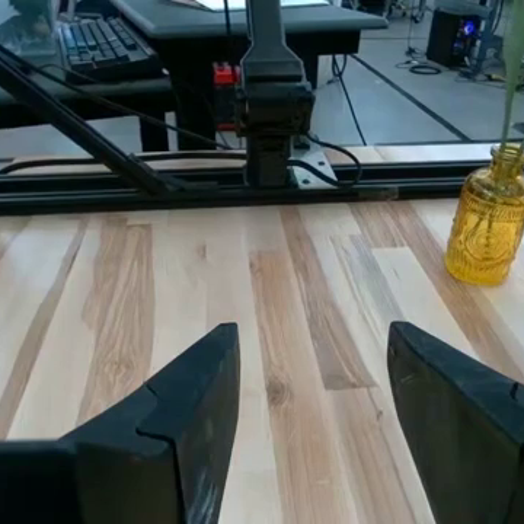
to get to the long green leaf at pixel 517,42, which way does the gripper go and how far on each axis
Measure in cm. Just the number. Positive means right and down and forward.
17.6, -9.0, 29.5

